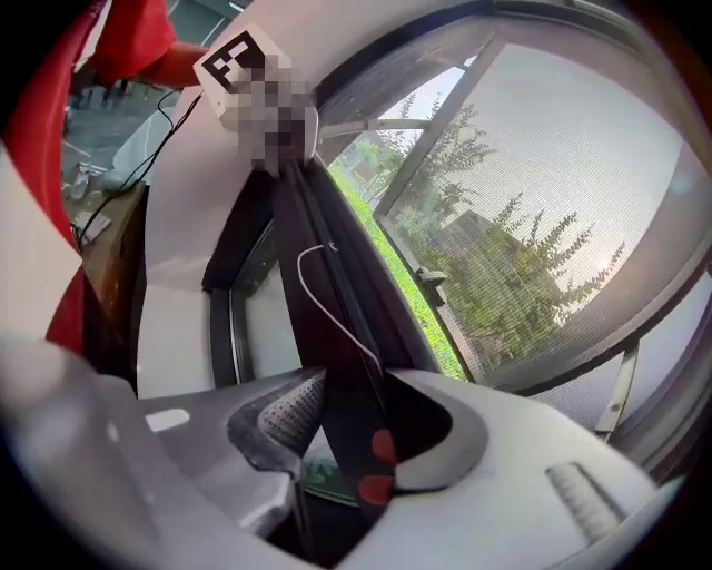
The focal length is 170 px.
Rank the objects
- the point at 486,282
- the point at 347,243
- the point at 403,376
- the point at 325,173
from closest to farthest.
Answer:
the point at 403,376 → the point at 347,243 → the point at 325,173 → the point at 486,282

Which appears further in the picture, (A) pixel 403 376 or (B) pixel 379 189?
(B) pixel 379 189

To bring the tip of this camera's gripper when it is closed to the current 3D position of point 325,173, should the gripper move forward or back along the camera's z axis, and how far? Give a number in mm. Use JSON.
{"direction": "forward", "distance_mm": 52}

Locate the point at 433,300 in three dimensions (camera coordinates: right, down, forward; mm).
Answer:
(211, 37, 427)

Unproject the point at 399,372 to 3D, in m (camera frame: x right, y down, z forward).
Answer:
(0.025, 0.047, 0.085)

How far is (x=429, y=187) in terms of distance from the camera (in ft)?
1.42

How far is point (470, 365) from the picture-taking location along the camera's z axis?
1.131 feet

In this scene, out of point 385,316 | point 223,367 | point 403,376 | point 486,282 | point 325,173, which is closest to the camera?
point 403,376

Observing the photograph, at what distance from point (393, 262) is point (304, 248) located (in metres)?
0.42

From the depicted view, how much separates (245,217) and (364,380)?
54.4 cm

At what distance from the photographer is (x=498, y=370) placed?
0.999 feet

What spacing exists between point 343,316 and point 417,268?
0.41 metres

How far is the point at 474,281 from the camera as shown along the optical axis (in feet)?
1.20

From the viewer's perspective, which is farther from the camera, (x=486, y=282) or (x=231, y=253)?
(x=231, y=253)

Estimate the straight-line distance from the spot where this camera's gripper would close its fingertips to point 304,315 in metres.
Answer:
0.05

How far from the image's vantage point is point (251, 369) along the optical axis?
0.57 metres

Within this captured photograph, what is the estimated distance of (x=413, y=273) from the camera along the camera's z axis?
0.47m

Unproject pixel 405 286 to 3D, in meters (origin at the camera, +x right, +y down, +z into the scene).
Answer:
(0.151, 0.001, 0.487)

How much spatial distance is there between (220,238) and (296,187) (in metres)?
0.47

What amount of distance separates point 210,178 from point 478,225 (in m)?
0.68

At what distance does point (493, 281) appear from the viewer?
330mm

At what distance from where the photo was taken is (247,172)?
339mm

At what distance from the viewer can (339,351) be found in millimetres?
106

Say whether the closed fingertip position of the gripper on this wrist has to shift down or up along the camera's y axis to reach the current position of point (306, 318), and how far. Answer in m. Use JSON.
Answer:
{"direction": "up", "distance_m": 0.028}

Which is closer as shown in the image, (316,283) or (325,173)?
(316,283)

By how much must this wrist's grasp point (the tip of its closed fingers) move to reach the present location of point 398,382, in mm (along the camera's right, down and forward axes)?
(29, -5, -30)

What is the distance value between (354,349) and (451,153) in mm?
542
